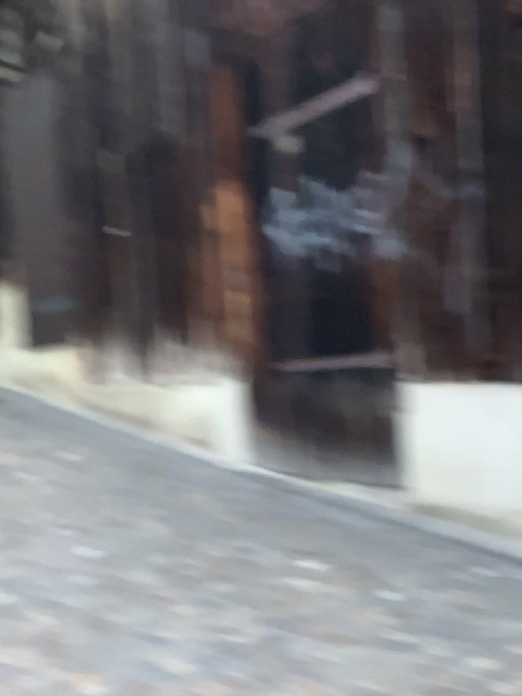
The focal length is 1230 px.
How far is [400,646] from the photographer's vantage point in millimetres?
4233

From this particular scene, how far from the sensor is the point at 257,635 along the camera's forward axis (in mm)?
4431

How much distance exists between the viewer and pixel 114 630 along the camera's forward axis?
4526mm

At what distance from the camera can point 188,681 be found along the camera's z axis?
396 cm
